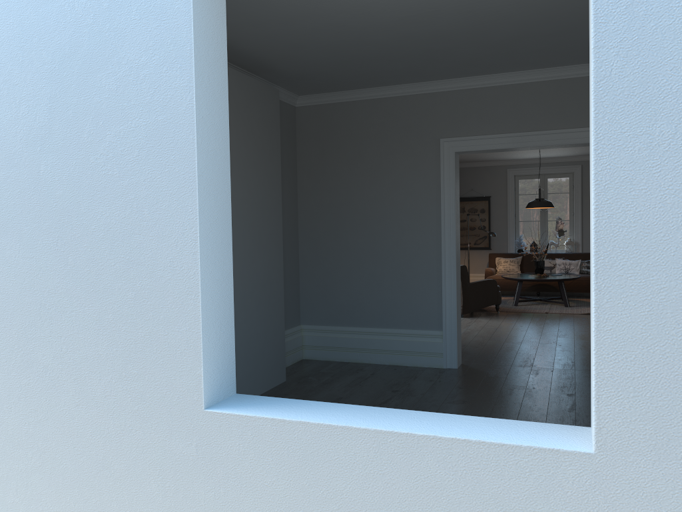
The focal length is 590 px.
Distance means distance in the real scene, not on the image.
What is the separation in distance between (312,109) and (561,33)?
266cm

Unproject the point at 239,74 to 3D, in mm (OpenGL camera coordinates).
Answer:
(-794, 1389, -4618)

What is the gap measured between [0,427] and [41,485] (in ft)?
0.92

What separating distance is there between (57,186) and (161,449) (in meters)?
1.00

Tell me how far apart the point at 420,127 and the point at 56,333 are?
426 centimetres

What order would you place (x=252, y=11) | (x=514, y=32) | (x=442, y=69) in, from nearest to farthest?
1. (x=252, y=11)
2. (x=514, y=32)
3. (x=442, y=69)

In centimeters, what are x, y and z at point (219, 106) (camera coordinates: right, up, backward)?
(-42, 50, -204)

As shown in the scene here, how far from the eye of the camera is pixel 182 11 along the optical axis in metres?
1.91

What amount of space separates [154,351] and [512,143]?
4259 millimetres

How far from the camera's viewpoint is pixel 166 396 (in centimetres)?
200

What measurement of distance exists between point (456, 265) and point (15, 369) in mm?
4148

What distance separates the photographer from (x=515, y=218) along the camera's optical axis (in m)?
12.4

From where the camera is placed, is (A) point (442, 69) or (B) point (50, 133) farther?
(A) point (442, 69)

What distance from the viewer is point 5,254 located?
7.36 feet

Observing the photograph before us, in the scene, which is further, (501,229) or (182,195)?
(501,229)

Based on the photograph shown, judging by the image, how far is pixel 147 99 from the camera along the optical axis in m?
1.97

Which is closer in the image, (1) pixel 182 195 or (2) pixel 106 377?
(1) pixel 182 195

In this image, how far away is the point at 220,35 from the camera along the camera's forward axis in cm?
205

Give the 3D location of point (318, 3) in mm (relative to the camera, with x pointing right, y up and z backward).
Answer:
(-141, 1522, -3612)

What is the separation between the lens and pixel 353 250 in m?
6.02

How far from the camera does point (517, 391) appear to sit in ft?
15.9

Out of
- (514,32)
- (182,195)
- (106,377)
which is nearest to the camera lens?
(182,195)

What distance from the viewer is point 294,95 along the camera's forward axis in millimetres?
5993
